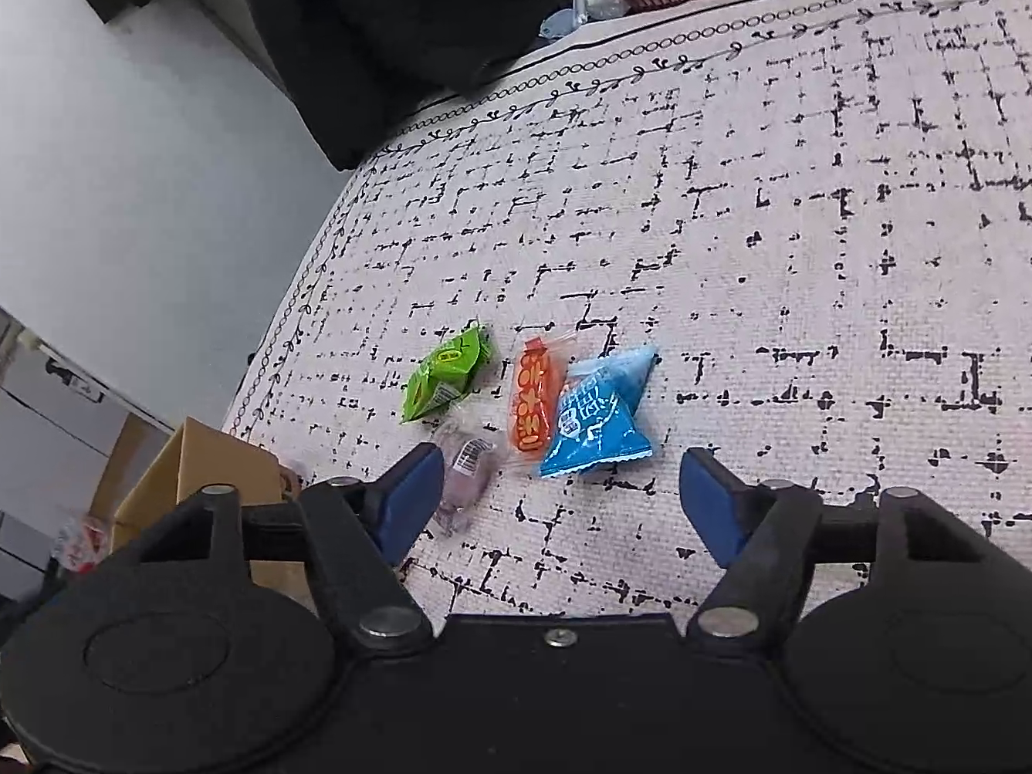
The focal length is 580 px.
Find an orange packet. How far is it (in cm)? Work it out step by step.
Pixel: (532, 399)
Edge pixels: (522, 453), (548, 340)
Size in the image = √((548 − 522)² + (453 − 340)²) = 116 px
Actual size ≈ 5.3 cm
Depth = focal length × actual size / size in the image = 580 × 5.3 / 116 = 26.5 cm
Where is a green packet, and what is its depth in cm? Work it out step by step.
Pixel: (448, 380)
Edge pixels: (426, 355), (464, 396)
Size in the image = √((464 − 426)² + (396 − 355)²) = 56 px
Actual size ≈ 3.0 cm
Depth = focal length × actual size / size in the image = 580 × 3.0 / 56 = 31.1 cm
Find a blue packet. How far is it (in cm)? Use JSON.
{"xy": [598, 414], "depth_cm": 22.2}
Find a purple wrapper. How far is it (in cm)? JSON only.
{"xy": [467, 476], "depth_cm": 25.7}
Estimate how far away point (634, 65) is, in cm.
39.1
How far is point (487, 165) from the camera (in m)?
0.421
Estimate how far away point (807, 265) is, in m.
0.225
